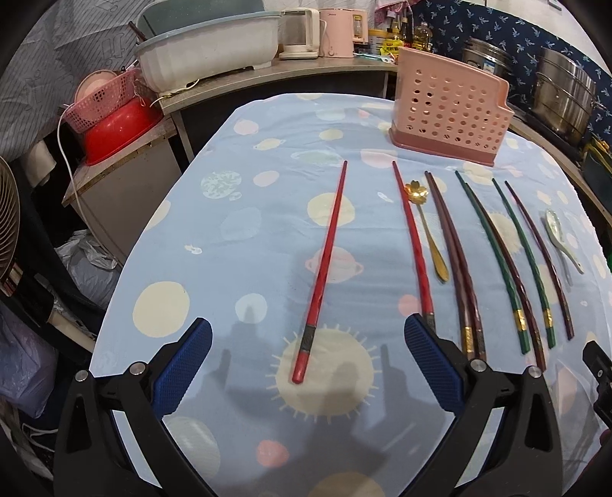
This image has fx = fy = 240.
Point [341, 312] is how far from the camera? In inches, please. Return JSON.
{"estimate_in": 6}

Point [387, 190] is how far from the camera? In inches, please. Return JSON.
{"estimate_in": 9}

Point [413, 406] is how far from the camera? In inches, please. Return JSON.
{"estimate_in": 4}

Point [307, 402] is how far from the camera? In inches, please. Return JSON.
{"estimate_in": 5}

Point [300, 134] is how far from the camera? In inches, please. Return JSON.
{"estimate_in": 13}

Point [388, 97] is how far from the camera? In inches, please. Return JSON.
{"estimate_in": 32}

